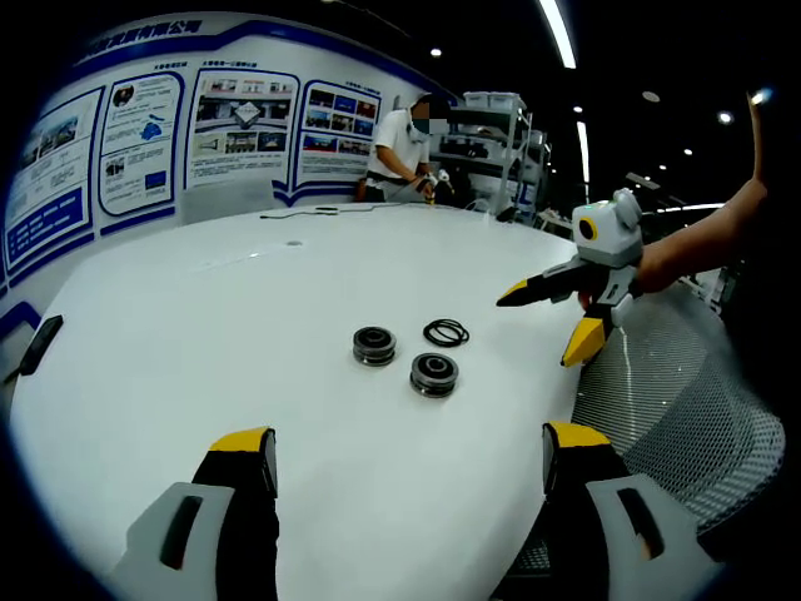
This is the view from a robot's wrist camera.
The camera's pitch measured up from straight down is 63°.
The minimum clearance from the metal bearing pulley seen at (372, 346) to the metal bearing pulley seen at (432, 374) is 2.5 centimetres.
